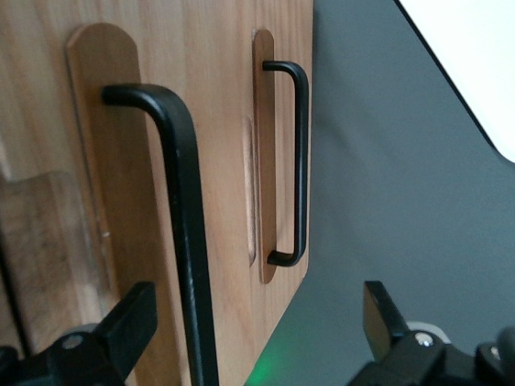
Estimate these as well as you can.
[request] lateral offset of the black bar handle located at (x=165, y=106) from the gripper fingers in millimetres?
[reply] The lateral move that lines the hand up with the black bar handle located at (x=165, y=106) is 27 millimeters left.
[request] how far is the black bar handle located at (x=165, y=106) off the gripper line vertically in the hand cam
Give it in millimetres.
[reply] The gripper-frame vertical offset from the gripper line to the black bar handle located at (x=165, y=106) comes out to 77 millimeters up.
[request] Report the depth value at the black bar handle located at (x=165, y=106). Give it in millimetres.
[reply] The black bar handle located at (x=165, y=106) has a depth from the camera of 117 millimeters.
